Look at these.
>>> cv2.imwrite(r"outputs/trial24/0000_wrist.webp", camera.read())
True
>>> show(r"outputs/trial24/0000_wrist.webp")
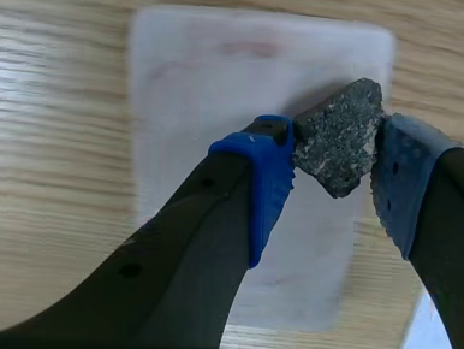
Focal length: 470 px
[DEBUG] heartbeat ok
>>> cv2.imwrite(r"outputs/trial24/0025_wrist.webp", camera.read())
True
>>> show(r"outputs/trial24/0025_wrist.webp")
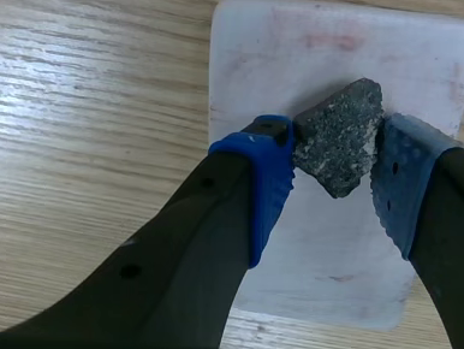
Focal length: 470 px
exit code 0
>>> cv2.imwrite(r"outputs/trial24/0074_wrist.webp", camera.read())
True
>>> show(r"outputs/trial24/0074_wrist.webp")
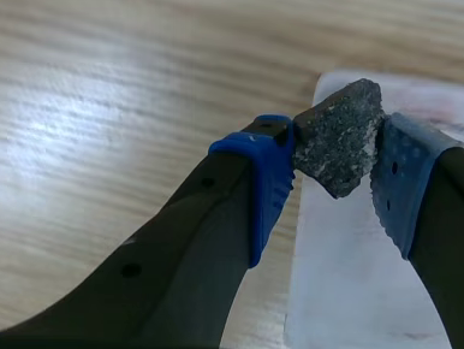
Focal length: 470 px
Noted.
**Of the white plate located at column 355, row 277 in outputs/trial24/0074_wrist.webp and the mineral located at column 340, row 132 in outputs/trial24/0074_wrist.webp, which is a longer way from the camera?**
The white plate

